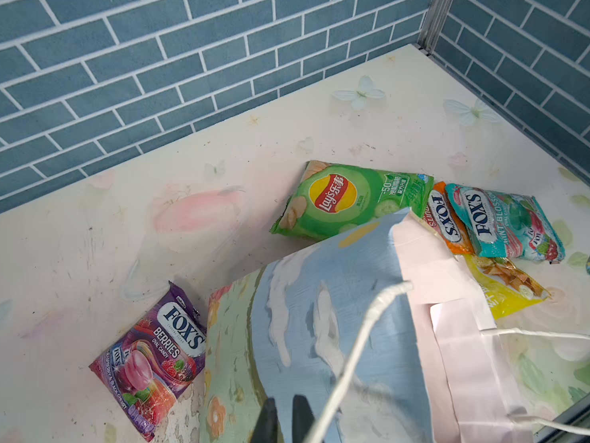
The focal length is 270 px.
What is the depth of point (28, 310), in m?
0.439
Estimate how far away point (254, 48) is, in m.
0.538
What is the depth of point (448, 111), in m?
0.577
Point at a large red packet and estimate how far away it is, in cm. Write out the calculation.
Position in the image: (154, 361)
Endpoints: (128, 330), (187, 387)
Size in pixels = √((187 − 128)² + (387 − 330)²) = 82 px
Actual size ≈ 11.8 cm
Distance from the camera = focal length × actual size ÷ size in pixels = 270 × 11.8 ÷ 82 = 38.9 cm
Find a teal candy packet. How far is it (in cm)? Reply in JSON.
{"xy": [506, 223], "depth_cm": 40.1}
